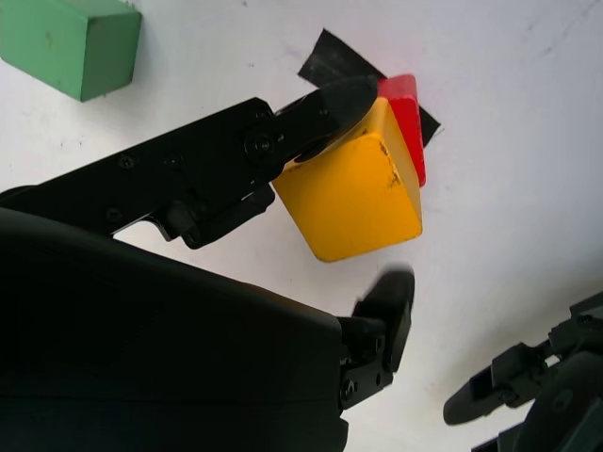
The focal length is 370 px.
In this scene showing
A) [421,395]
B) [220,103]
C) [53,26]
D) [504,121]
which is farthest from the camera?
[421,395]

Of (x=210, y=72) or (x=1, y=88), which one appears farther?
(x=1, y=88)

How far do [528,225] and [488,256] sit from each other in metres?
0.03

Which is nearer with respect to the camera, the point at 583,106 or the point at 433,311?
the point at 583,106

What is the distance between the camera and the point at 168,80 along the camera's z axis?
0.792ft

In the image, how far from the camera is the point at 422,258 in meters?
0.28

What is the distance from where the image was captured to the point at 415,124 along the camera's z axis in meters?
0.17

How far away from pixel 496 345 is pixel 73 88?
0.35m

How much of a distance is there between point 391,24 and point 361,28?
0.053 ft

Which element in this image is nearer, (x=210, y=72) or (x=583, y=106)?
(x=583, y=106)

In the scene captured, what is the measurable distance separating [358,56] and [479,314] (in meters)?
0.21

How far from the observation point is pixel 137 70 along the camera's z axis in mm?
242

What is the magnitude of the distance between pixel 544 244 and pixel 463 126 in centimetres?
10.1

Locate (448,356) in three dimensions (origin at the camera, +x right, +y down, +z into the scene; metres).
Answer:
(0.123, 0.114, 0.325)

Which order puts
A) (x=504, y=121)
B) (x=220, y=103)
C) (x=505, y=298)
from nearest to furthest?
(x=504, y=121), (x=220, y=103), (x=505, y=298)

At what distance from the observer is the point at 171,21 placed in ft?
0.72

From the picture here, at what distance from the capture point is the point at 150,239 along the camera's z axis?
324 mm

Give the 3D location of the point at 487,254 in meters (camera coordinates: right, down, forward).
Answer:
(0.126, 0.020, 0.260)

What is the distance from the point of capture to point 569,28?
7.13 inches

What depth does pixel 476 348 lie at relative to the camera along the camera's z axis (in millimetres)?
313

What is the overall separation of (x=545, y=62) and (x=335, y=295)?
0.704ft

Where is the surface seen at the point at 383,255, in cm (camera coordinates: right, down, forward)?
(5.6, 2.2, 28.1)

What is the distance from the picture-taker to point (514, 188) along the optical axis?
0.23 metres
